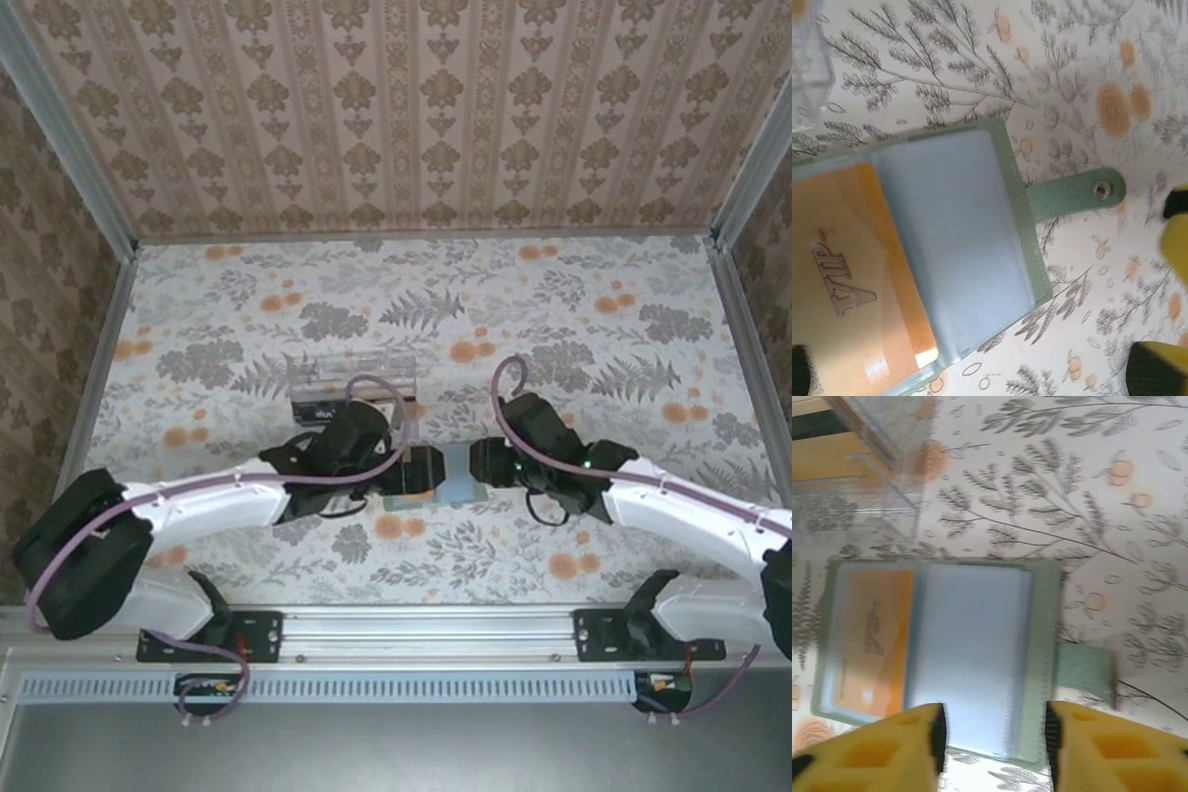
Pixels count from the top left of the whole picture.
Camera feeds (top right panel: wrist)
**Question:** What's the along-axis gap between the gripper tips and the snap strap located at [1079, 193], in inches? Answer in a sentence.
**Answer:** The along-axis distance from the fingertips to the snap strap located at [1079, 193] works out to 5.5 inches.

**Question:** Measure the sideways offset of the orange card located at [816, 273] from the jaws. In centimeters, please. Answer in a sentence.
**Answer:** To line the gripper up with the orange card located at [816, 273], it needs to move 5.4 centimeters to the left.

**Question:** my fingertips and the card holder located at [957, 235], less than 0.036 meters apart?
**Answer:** No

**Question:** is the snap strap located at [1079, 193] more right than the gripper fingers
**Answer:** Yes

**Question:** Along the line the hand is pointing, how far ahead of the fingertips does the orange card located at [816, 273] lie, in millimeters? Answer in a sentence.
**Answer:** In the gripper's forward direction, the gap from the tips to the orange card located at [816, 273] measures 42 millimeters.

